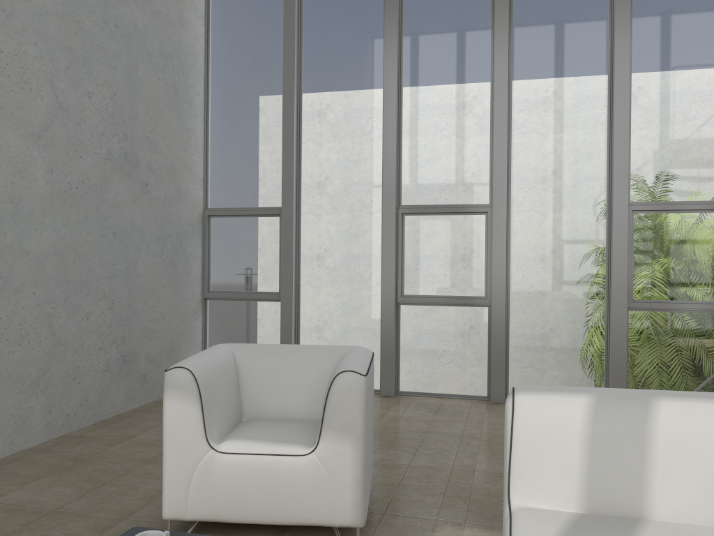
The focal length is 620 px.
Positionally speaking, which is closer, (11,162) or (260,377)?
(260,377)

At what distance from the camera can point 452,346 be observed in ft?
17.1

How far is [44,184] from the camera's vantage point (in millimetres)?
3793

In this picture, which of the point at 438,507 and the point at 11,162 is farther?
the point at 11,162

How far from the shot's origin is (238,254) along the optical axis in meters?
5.70

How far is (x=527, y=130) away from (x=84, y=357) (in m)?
3.78

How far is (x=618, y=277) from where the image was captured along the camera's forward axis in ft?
15.7

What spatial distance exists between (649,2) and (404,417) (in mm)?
3735

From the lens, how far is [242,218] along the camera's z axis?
18.7 ft

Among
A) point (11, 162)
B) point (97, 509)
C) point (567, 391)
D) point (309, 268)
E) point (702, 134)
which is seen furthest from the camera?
point (309, 268)

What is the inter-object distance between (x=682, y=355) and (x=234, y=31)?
4729mm

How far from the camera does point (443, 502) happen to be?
2.90m

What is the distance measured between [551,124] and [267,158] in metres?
2.48

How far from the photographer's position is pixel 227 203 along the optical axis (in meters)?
5.73

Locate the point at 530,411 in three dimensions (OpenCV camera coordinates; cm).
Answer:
(56, 46, 198)

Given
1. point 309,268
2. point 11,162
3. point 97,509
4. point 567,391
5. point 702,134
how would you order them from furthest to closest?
point 309,268 → point 702,134 → point 11,162 → point 97,509 → point 567,391

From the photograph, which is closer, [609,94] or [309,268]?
[609,94]

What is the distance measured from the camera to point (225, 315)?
18.8ft

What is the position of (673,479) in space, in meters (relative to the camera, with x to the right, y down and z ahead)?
(0.93, 0.62, 1.82)

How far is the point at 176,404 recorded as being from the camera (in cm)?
245

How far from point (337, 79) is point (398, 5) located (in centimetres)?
80

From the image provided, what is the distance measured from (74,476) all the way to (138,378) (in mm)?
1593

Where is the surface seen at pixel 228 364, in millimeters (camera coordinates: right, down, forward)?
(-593, 445, 2850)
